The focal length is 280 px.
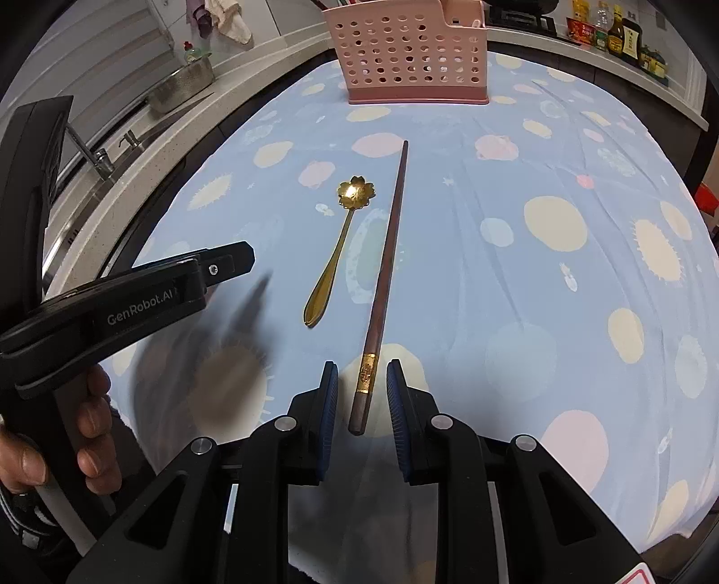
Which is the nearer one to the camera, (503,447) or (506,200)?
(503,447)

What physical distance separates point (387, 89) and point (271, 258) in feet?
0.866

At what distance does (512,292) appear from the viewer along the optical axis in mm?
139

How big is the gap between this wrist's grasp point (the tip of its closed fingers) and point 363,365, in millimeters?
9

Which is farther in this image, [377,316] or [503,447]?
[377,316]

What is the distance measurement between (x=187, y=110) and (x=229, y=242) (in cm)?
55.3

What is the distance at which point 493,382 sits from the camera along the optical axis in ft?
0.392

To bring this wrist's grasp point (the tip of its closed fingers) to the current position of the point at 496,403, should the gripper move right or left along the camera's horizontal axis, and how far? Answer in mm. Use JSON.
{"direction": "right", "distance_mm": 63}

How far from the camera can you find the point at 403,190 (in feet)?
0.635

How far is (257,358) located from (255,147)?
0.910ft

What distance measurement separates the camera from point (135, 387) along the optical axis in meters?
0.164

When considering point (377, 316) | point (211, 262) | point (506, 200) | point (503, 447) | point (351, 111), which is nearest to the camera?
point (503, 447)

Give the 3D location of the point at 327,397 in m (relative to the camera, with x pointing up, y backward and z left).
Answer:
(-0.034, -0.094, 0.012)

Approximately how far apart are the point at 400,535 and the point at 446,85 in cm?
40.2

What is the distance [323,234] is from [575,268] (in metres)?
0.170

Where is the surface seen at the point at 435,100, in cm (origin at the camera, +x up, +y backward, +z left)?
(24.5, -26.5, -9.0)

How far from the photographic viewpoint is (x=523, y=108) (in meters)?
0.234

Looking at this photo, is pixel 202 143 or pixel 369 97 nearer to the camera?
pixel 369 97

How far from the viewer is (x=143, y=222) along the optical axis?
0.943 feet

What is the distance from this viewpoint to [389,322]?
0.481ft

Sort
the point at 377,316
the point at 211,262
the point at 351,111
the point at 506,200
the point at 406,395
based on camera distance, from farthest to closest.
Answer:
the point at 351,111 → the point at 506,200 → the point at 377,316 → the point at 211,262 → the point at 406,395

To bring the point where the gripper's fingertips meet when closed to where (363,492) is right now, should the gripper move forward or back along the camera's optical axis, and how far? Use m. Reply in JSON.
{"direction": "back", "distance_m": 0.022}

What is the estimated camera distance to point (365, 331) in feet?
0.482

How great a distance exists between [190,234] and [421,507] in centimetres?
29.0

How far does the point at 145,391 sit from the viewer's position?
159 mm

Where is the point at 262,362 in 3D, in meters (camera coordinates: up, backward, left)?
(-0.035, -0.152, 0.057)

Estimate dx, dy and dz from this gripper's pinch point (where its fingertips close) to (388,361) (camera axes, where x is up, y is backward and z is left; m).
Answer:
(0.007, -0.008, -0.012)
